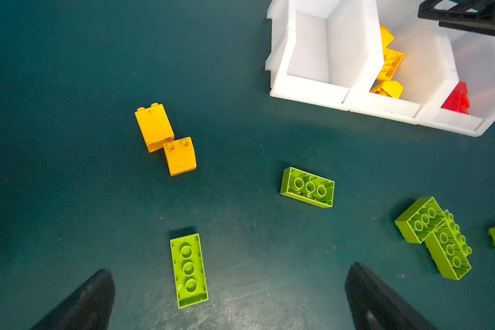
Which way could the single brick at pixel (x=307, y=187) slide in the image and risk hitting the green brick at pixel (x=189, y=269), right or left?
left
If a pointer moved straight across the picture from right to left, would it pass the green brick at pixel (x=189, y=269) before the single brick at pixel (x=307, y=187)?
no
